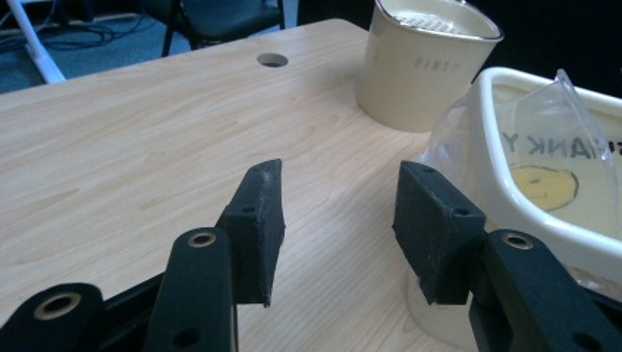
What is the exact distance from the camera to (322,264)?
0.884ft

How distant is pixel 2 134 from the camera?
1.076ft

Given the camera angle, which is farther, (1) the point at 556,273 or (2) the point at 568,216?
(2) the point at 568,216

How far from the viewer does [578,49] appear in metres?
0.939

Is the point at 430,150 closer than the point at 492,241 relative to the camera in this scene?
No

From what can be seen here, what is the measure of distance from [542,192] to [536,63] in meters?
0.990

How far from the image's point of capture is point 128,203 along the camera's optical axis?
288 millimetres

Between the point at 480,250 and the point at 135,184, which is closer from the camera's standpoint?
the point at 480,250

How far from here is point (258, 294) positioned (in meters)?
0.081

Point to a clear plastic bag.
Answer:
(542, 128)

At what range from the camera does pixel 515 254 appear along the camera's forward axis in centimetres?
6.6

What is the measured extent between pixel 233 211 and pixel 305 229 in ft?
0.721

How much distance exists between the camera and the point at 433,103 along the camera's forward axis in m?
0.388

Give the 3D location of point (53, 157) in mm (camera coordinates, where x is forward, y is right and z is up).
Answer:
(314, -256, 19)

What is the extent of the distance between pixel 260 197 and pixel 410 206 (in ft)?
0.149

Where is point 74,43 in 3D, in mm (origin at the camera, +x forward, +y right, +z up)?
(1647, -1236, 695)

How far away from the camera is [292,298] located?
9.71 inches

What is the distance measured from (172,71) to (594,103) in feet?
1.541
